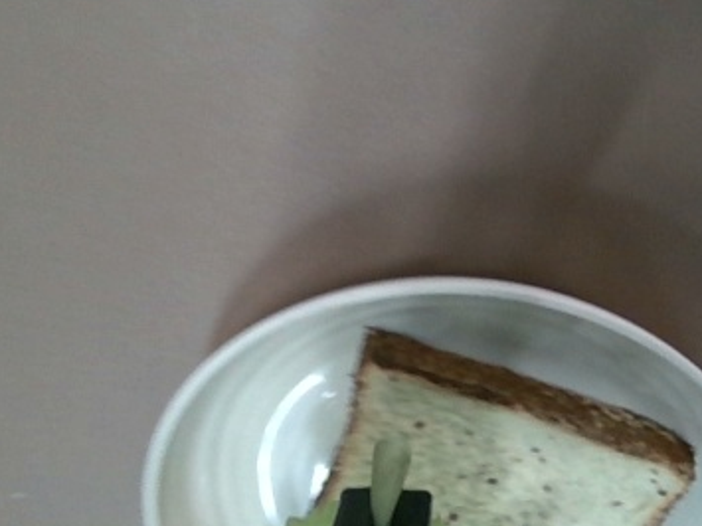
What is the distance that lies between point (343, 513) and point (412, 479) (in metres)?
0.10

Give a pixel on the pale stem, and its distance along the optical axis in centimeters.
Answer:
(392,471), 16.5 centimeters

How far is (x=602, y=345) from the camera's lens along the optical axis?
0.687ft

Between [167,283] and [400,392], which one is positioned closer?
[400,392]

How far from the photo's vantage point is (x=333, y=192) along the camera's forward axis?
218mm

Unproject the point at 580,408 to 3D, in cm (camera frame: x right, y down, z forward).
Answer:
(6.7, 4.3, 21.9)

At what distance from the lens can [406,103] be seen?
0.20 meters

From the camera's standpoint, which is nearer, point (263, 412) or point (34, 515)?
point (263, 412)

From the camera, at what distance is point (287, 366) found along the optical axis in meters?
0.23

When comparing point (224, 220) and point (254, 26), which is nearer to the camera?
point (254, 26)

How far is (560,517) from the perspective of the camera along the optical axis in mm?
234

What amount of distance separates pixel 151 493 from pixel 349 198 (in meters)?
0.11

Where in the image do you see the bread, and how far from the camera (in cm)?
(523,475), 22.9 cm

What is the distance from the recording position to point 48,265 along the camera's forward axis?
0.816 ft

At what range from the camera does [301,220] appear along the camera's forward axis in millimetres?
224

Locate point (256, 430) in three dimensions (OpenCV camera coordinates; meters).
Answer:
(-0.029, 0.053, 0.247)

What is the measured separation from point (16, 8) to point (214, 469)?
147 millimetres

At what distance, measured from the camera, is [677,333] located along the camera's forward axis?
21.6 cm

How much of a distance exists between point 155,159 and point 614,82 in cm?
12.8
